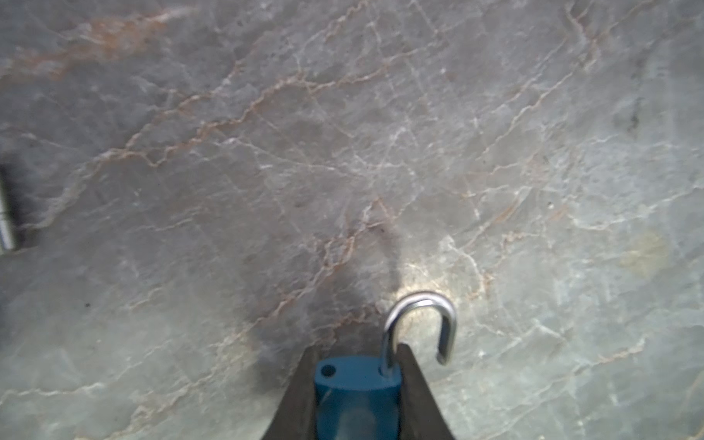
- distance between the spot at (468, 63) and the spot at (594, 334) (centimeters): 11.6
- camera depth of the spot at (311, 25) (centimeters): 8.2
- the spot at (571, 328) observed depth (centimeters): 11.0
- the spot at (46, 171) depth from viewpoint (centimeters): 8.1
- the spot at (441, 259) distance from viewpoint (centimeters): 9.9
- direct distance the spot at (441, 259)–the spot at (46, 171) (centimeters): 13.4
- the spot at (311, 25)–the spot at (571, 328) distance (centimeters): 14.8
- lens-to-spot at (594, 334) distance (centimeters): 11.1
